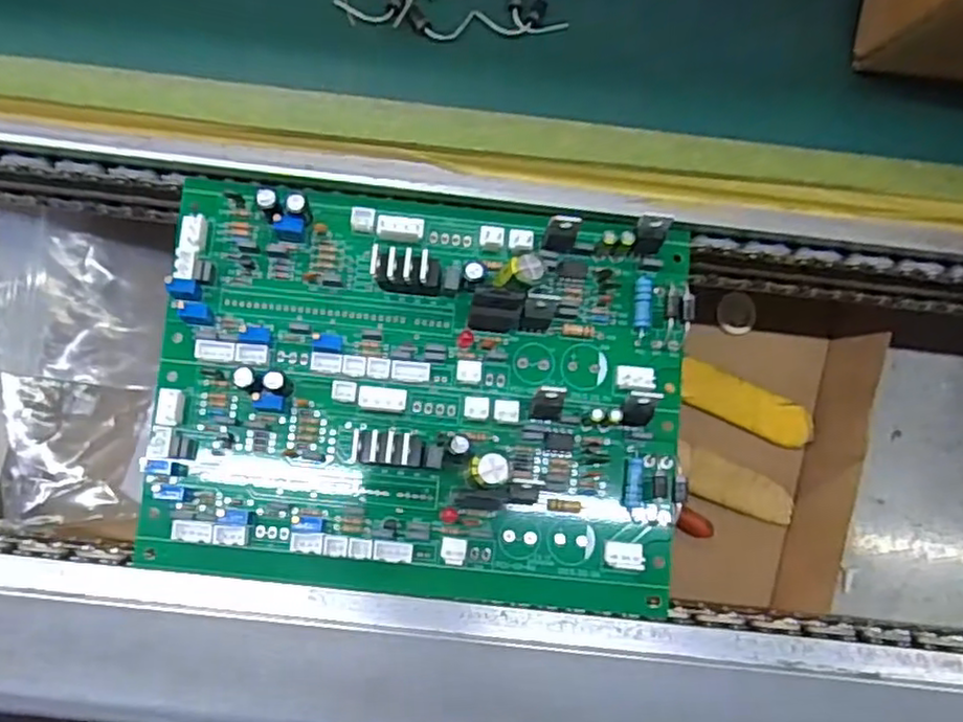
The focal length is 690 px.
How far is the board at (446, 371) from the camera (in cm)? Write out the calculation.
Edges: (155, 375), (678, 426)
True span ≈ 17.5 cm
Apparent span = √((678 - 155)² + (426 - 375)²) = 525 px
Distance from the camera = focal length × true span / apparent span = 690 × 17.5 / 525 = 23.0 cm
